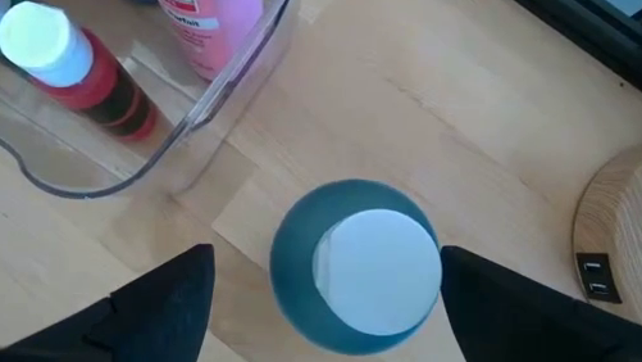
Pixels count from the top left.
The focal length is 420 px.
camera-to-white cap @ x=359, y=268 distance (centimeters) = 9
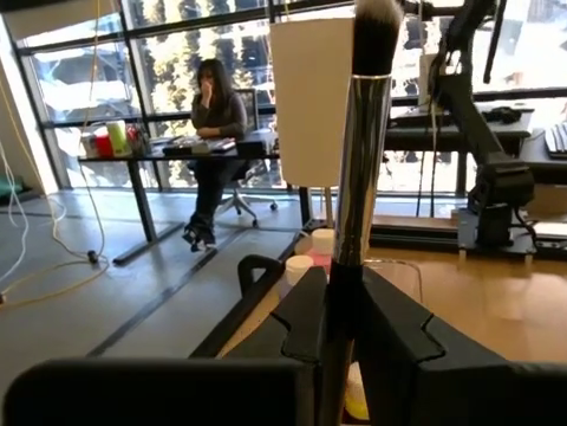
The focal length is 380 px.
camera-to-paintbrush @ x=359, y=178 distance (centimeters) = 8
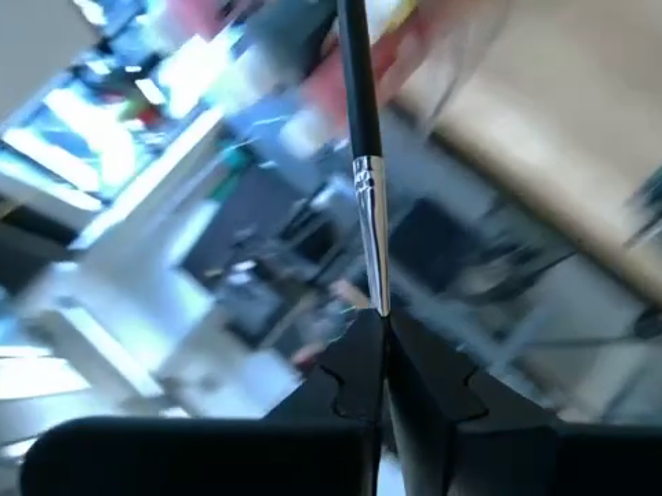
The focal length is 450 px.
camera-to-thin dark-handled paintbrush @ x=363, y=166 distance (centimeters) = 11
